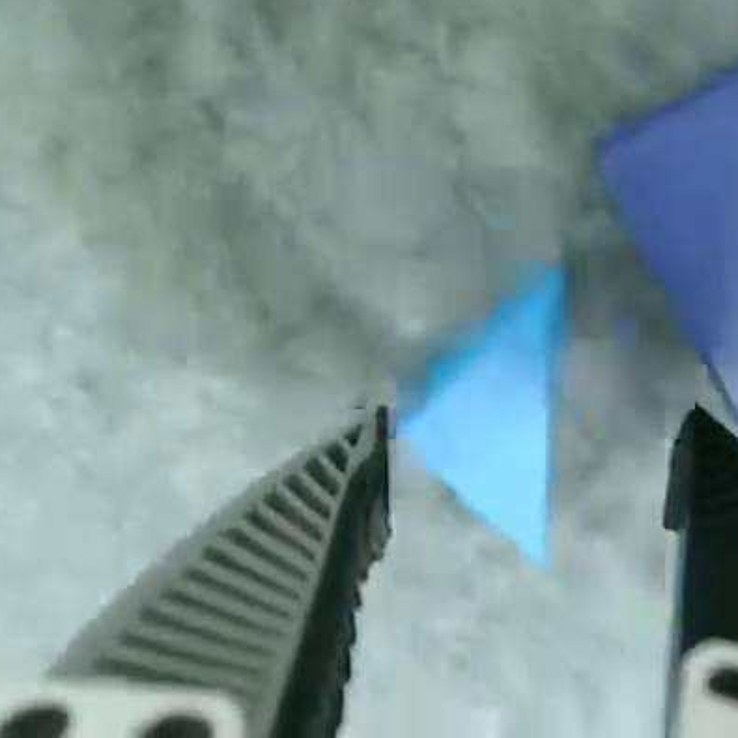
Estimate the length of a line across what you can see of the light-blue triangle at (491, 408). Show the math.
Physical size ≈ 2.3 cm
Endpoints: (399, 402), (549, 413)
Size in pixels = √((549 − 399)² + (413 − 402)²) = 150 px
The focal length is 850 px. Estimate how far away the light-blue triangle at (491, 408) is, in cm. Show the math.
Distance = focal length × physical size ÷ size in pixels = 850 × 2.3 ÷ 150 = 13.0 cm
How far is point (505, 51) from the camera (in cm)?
10.7
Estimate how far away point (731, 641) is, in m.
0.078
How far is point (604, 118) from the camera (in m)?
0.111
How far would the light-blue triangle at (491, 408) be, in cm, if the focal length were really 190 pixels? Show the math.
Distance = focal length × physical size ÷ size in pixels = 190 × 2.3 ÷ 150 = 2.9 cm
